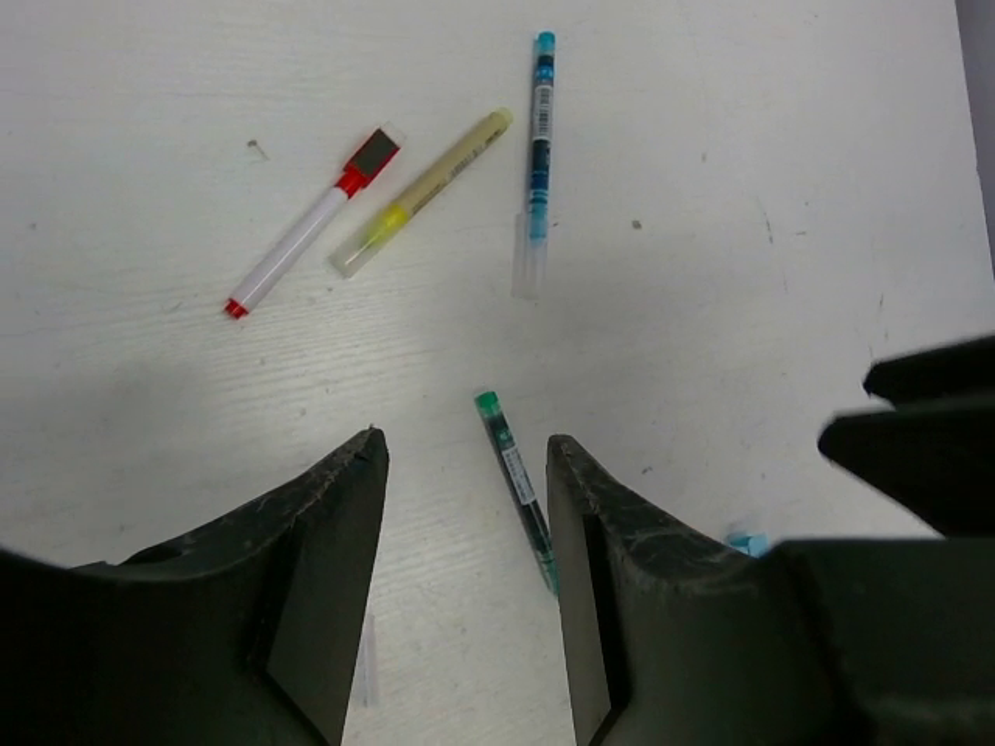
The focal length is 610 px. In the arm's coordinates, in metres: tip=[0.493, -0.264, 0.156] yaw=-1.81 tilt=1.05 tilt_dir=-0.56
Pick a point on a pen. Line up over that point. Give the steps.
Pen: pixel (392, 218)
Spot straight below the gripper: (330, 438)
Error right in the image ≈ 0.023 m
Error up in the image ≈ 0.099 m
Image right, in the arm's axes = (cos(yaw), sin(yaw)) = (cos(-1.81), sin(-1.81)) = (-0.237, -0.972)
Image up, in the arm's axes = (-sin(yaw), cos(yaw)) = (0.972, -0.237)
Move = error right × image right + error up × image up = 0.023 × (-0.237, -0.972) + 0.099 × (0.972, -0.237) = (0.091, -0.046) m
New position = tip + move = (0.493, -0.264) + (0.091, -0.046) = (0.584, -0.310) m
Length of the move = √(0.091² + (-0.046)²) = 0.102 m
Lined up already (within 0.02 m)? 0.102 ≥ 0.02, so no
